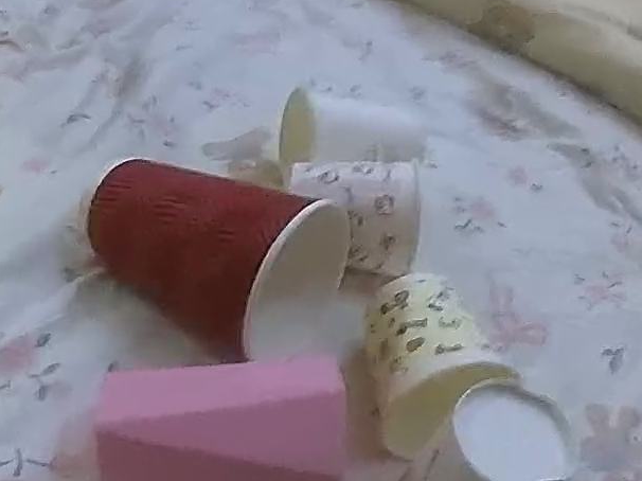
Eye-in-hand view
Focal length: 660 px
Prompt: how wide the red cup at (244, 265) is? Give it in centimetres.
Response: 7.6 cm

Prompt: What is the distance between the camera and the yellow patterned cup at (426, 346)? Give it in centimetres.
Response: 27.5 cm

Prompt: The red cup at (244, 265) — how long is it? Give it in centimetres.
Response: 13.4 cm

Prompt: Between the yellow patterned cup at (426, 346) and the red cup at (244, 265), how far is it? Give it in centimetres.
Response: 8.7 cm

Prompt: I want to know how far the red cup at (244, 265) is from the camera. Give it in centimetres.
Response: 27.9 cm

